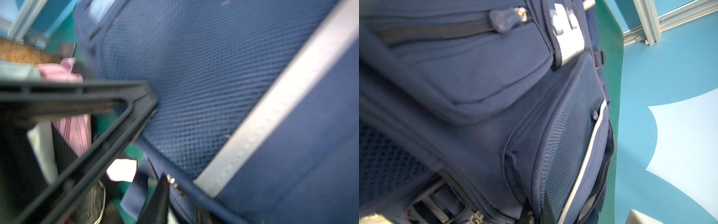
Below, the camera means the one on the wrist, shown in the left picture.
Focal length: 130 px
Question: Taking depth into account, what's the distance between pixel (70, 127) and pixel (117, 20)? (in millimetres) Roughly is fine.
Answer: 228mm.

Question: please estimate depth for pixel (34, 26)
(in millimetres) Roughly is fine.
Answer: 499mm.

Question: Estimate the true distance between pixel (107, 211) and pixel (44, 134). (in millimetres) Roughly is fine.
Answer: 144mm.

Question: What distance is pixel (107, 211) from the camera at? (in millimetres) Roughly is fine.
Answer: 166mm.

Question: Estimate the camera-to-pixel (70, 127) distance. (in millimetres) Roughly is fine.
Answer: 226mm.

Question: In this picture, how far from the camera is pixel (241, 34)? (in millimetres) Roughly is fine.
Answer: 61mm.

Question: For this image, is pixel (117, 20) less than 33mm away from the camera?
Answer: Nope.

